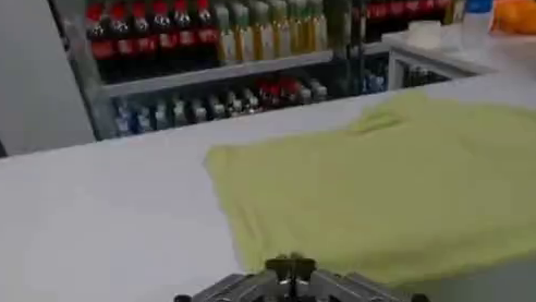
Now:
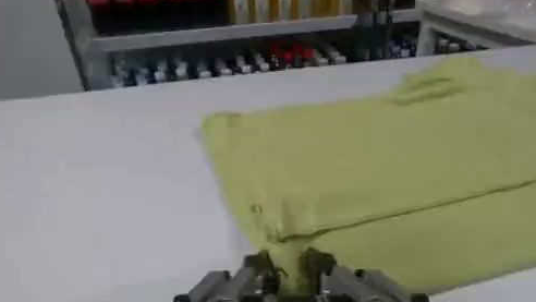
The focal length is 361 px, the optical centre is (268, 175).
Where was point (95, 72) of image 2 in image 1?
[101, 115]
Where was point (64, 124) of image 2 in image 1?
[98, 168]
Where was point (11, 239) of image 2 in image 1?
[78, 251]
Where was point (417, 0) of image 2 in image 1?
[383, 35]
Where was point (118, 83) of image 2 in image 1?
[122, 124]
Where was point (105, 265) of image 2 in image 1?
[146, 262]
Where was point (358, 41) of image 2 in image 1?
[336, 73]
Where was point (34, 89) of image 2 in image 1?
[43, 133]
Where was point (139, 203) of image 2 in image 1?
[164, 221]
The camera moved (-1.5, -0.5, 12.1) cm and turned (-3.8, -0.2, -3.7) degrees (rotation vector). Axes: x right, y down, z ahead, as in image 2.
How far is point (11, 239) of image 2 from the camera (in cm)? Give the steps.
In image 1: (78, 251)
Lens distortion: small
With the camera's turn undone = (78, 251) rotated by (3.8, 0.2, 3.7) degrees = (78, 214)
Disparity in x = 78 - 11 = 67 px
Pixels from centre = 78 - 268 = -190 px
Depth = (focal length × move right - pixels from centre × move ahead) / disparity = (361 × (-1.5) - (-190) × 12.1) / 67 = (-541.5 - (-2299)) / 67 = 1757.5 / 67 = 26.2 cm
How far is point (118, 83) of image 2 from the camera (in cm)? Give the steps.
In image 1: (122, 124)
Lens distortion: small
With the camera's turn undone = (122, 124) rotated by (3.8, 0.2, 3.7) degrees = (126, 90)
Disparity in x = 126 - 118 = 8 px, too small to triangulate
Estimated depth ≈ 119.3 cm
